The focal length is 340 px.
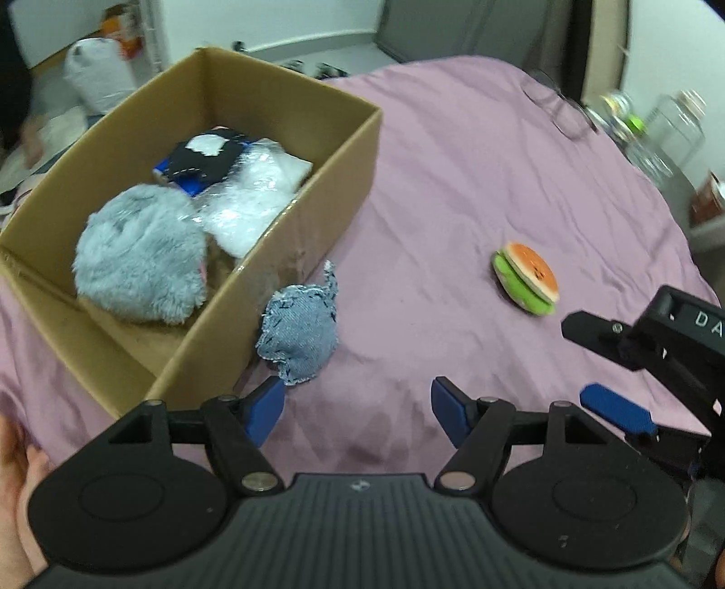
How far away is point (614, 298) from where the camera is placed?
0.253 metres

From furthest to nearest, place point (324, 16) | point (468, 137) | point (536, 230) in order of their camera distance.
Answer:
1. point (324, 16)
2. point (468, 137)
3. point (536, 230)

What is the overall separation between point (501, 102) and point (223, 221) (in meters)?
0.359

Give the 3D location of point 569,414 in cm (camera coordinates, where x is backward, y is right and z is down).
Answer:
(-8.1, 6.1, 3.3)

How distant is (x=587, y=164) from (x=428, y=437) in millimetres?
381

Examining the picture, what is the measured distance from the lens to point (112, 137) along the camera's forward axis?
6.58 inches

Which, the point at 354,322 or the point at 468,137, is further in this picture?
the point at 468,137

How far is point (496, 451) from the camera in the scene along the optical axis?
0.070 m

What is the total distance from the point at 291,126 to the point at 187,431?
18.6cm

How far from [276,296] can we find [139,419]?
93 millimetres

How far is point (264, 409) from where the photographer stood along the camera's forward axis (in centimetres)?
11.3

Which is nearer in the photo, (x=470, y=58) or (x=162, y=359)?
(x=162, y=359)

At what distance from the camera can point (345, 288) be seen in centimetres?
22.2

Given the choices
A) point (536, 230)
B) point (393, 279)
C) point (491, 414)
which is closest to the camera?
point (491, 414)

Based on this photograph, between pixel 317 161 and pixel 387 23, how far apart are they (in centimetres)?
146.5

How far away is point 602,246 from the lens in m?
0.276

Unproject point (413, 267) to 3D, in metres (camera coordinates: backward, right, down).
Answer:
(-0.234, 0.038, -0.024)

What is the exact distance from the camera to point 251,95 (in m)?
0.185

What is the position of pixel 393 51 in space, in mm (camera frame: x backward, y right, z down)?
(-1189, 153, -1114)

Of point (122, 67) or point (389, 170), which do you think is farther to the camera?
point (122, 67)

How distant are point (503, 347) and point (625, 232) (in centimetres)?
24.7

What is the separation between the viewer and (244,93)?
186 millimetres

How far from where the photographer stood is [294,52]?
3.525 feet
